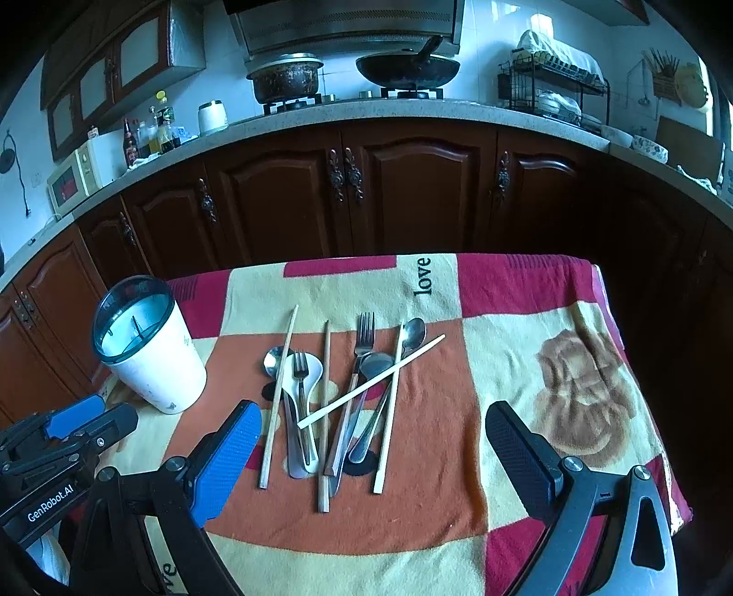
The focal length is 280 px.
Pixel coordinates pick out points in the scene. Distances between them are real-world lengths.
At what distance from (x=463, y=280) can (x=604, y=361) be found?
0.773 ft

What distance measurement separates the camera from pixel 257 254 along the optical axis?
0.817m

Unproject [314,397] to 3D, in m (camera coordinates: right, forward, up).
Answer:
(-0.060, 0.295, -0.076)

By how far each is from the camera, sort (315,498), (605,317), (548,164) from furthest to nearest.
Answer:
(548,164) > (605,317) > (315,498)

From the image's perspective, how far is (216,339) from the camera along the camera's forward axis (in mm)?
370

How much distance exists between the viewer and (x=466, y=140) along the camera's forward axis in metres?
0.572

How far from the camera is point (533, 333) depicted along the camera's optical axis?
33.7 centimetres

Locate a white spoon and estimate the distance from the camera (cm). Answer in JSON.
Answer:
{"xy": [314, 368], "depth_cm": 31.9}

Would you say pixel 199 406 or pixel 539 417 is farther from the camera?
pixel 199 406

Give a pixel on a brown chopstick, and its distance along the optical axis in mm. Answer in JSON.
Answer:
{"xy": [324, 451], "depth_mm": 244}

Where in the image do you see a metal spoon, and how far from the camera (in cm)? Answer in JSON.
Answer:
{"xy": [273, 358], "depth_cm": 32.0}

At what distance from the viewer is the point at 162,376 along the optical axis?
0.238 meters

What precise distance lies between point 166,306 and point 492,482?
37.9cm

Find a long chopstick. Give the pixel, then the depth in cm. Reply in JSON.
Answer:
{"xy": [277, 396], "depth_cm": 28.0}

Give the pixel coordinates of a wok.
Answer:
(407, 68)

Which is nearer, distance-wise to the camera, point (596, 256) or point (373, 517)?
point (373, 517)

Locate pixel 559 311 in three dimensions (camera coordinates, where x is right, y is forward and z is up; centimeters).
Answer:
(27.9, 34.9, 2.2)

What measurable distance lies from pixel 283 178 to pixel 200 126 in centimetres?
42.5

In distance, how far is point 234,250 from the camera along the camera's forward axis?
802mm

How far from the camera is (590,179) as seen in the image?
0.576m

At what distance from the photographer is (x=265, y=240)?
0.787 meters

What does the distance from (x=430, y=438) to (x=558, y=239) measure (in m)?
0.821

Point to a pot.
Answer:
(287, 83)
